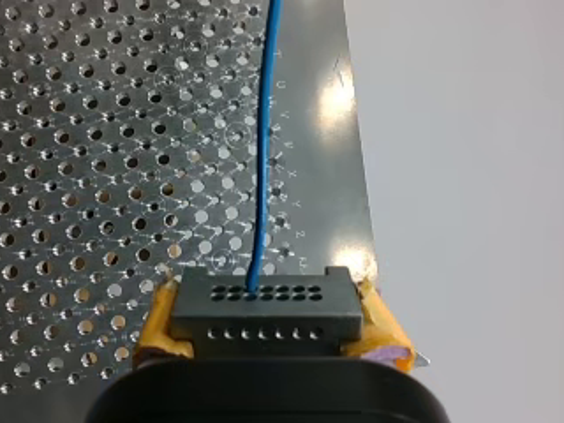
Of the two, the surface at column 67, row 230 and the surface at column 413, row 286, the one nearest the camera is the surface at column 67, row 230.
The surface at column 460, row 76 is more remote from the camera than the surface at column 124, row 314 by 5.9 cm.
Measured from the camera, the farther of the surface at column 122, row 90 and the surface at column 501, row 270 is the surface at column 501, row 270.
The surface at column 96, row 192 lies at roughly 33.0 cm from the camera.
The real-world distance between the surface at column 96, row 192 and the surface at column 460, row 76 is approximately 26.4 cm.
In the real scene, the surface at column 67, row 230 and the surface at column 501, row 270 are separated by 30.2 cm, point to point.
